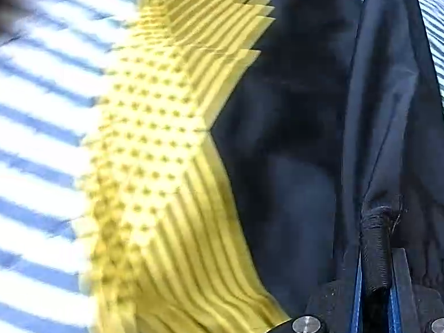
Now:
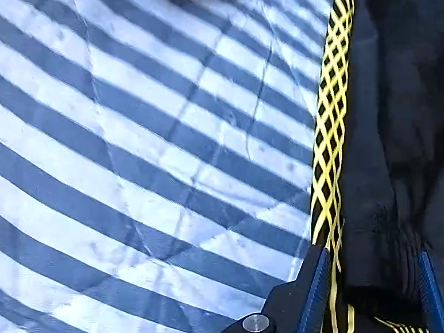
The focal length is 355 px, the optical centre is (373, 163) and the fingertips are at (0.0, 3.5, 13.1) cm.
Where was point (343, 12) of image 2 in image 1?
[148, 11]
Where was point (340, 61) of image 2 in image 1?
[131, 69]
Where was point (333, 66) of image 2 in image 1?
[120, 77]
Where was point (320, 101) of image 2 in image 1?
[99, 122]
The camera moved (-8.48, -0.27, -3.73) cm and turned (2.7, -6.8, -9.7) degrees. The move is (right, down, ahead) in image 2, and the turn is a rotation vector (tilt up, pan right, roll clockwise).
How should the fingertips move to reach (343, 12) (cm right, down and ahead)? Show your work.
Same point in image 1: (148, 11)
Lens distortion: too large to triangulate
Estimated depth ≈ 22.3 cm
Right of the camera ≈ -2.0 cm
Down from the camera ≈ -10.2 cm
Offset = (right, down, depth) − fingertips = (-2.0, -10.2, 22.3) − (0.0, 3.5, 13.1) = (-2.0, -13.7, 9.2) cm
Would closing now pinch that exact spot? no
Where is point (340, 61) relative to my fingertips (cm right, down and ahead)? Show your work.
Same point in image 1: (131, 69)
Lens distortion: too large to triangulate
Estimated depth ≈ 20.1 cm
Right of the camera ≈ -1.9 cm
Down from the camera ≈ -6.0 cm
Offset = (right, down, depth) − fingertips = (-1.9, -6.0, 20.1) − (0.0, 3.5, 13.1) = (-1.9, -9.5, 7.0) cm
Would closing now pinch that exact spot? no
